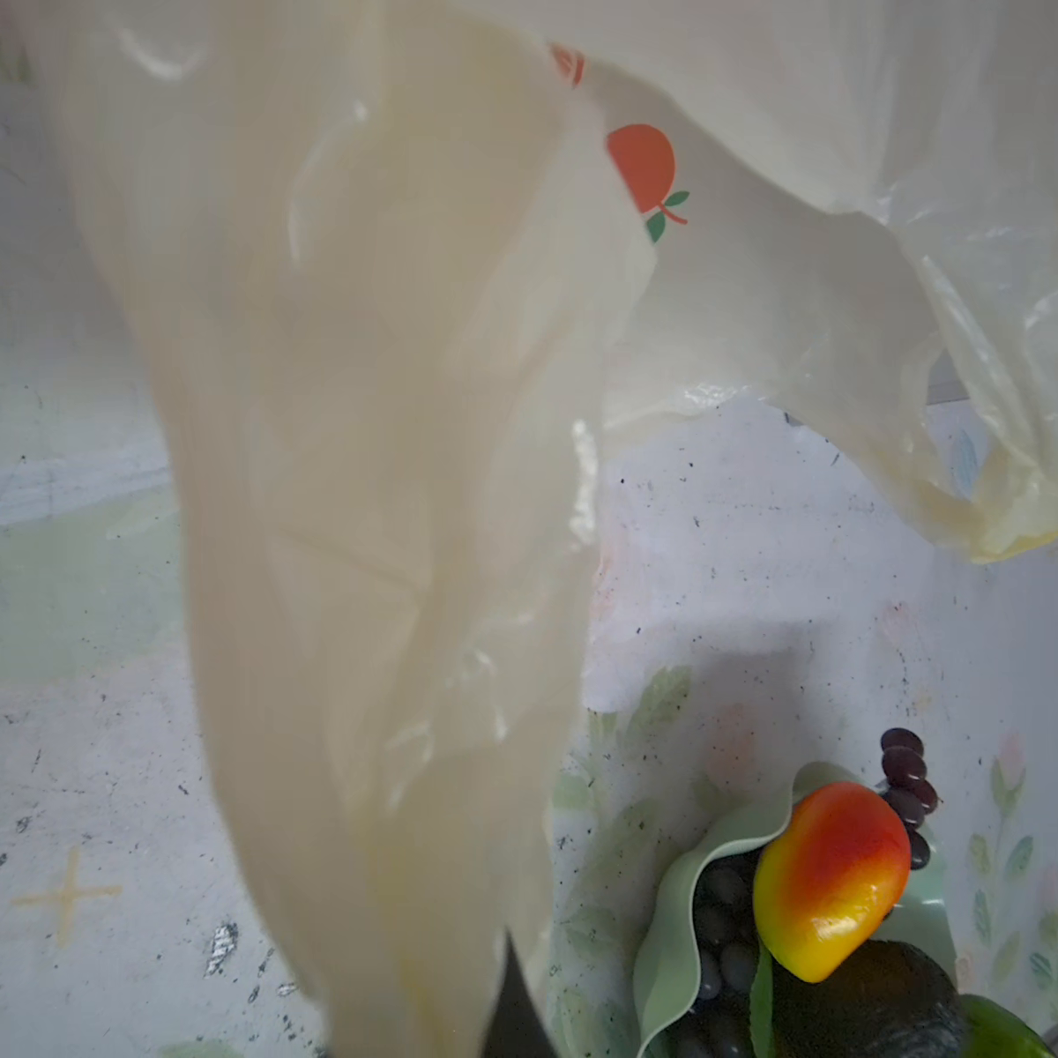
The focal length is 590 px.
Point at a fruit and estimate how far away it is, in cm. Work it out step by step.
Location: (835, 868)
Endpoints: (771, 952), (885, 803)
Span in the image = √((885 − 771)² + (952 − 803)²) = 188 px
True span ≈ 7.9 cm
Depth = focal length × true span ÷ span in the image = 590 × 7.9 ÷ 188 = 24.8 cm
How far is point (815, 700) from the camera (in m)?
0.383
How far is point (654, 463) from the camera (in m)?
0.328
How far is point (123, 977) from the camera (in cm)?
21.7
